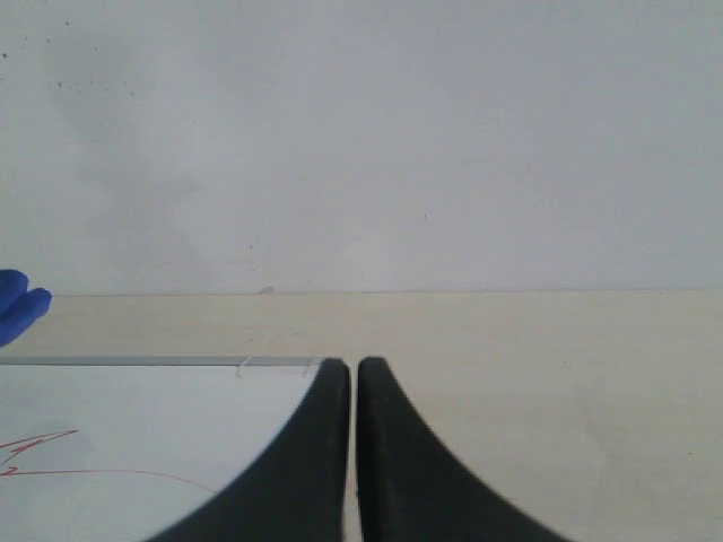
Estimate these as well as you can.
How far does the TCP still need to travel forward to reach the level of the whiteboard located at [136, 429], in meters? 0.287 meters
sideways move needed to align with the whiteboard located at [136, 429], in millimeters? 183 millimeters to the left
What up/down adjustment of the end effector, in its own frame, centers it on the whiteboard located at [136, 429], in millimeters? 234 millimeters down
